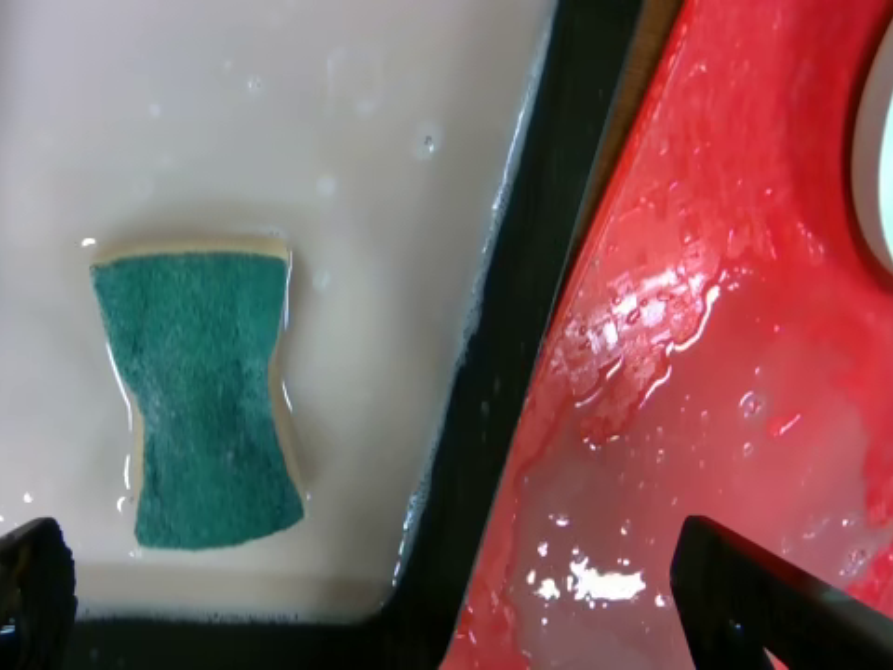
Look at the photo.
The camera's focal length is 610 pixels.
If this photo were printed mirror-reversed across a two-page spread, which page would the green sponge located at (x=203, y=402) be on, left or right?
Answer: right
A puck slides from the green sponge located at (x=203, y=402) horizontally toward the right border of the image. Will it go over the image's central vertical line?
Answer: yes
Is it false that the red tray located at (x=707, y=373) sits left of the photo's centre?
Answer: yes
